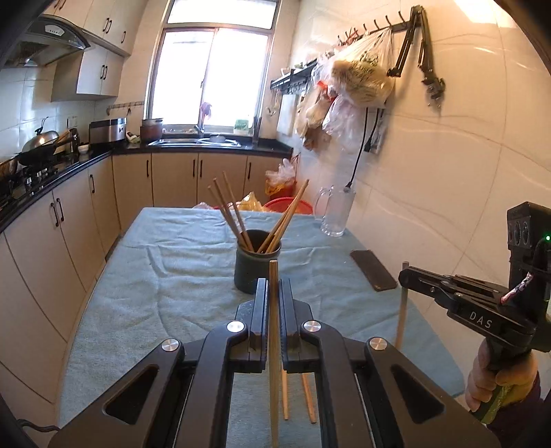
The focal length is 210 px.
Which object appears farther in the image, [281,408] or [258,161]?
[258,161]

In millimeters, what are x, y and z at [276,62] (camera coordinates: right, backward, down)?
(21, -1581, -1616)

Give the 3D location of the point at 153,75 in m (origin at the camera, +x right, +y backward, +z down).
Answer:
(-1.167, -1.392, -1.492)

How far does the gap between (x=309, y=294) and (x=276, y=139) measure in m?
1.819

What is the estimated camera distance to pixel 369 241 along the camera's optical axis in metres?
0.758

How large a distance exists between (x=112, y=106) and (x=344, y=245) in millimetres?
2297

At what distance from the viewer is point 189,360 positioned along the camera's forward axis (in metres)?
0.062

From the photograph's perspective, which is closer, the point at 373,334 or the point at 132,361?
the point at 132,361

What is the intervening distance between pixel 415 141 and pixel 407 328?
54.1cm

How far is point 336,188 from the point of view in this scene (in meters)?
0.626

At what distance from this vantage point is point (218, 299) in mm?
363

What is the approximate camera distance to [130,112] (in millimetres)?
1450

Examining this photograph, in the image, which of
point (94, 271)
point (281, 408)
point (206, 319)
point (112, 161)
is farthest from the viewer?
point (112, 161)

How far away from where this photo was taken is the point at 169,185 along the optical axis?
1.448 metres

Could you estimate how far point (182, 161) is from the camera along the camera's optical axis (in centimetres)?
138.2

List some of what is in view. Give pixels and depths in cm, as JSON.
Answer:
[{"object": "dark holder", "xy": [256, 265], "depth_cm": 35.7}]

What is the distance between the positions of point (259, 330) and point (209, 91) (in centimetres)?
218.8

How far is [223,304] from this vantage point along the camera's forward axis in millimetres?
357
